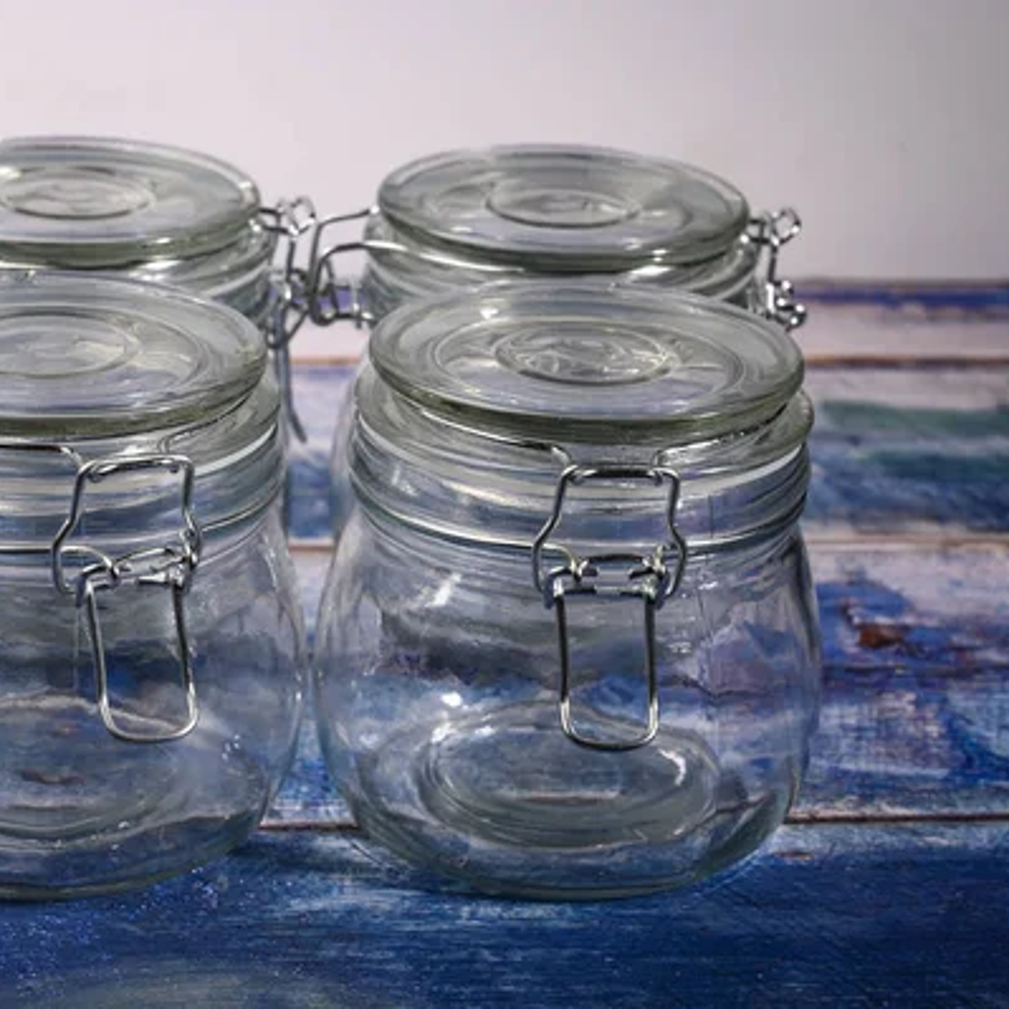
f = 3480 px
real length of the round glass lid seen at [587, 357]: 3.7 inches
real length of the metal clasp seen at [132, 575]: 2.3 inches
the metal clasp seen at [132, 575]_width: 1.1 inches
